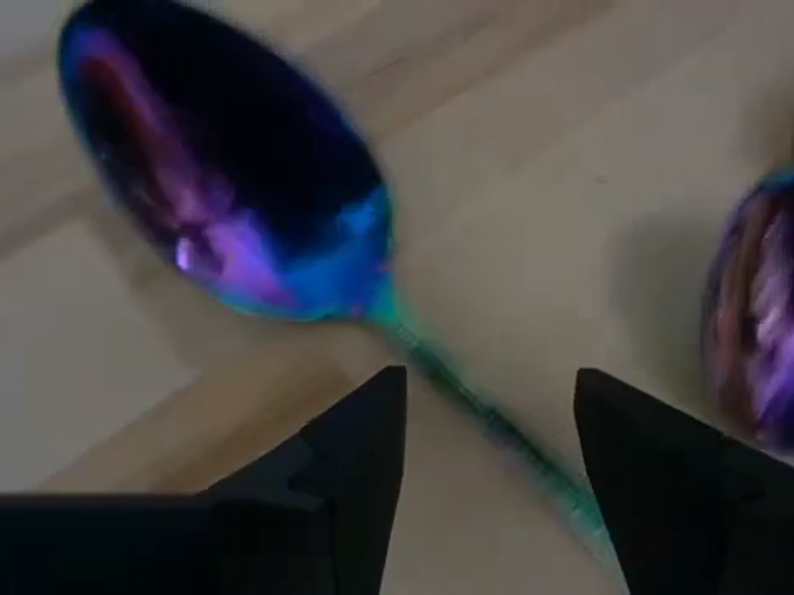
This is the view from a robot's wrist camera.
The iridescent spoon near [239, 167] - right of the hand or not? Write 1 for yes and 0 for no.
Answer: 0
